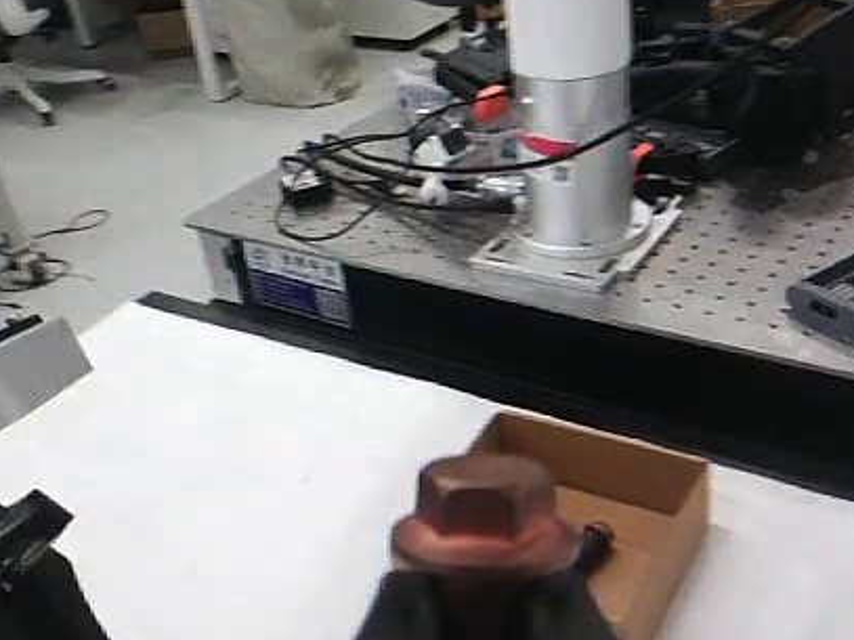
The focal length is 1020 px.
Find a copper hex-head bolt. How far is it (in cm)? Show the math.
Location: (487, 515)
Edges: (415, 510), (560, 517)
Apparent size = √((560 - 415)² + (517 - 510)²) = 145 px
True size ≈ 1.5 cm
Distance = focal length · true size / apparent size = 1020 · 1.5 / 145 = 10.6 cm
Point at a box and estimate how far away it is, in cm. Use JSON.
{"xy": [636, 487], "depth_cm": 66.4}
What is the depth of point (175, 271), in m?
2.341
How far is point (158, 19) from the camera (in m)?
3.527
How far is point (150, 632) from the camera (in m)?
0.626
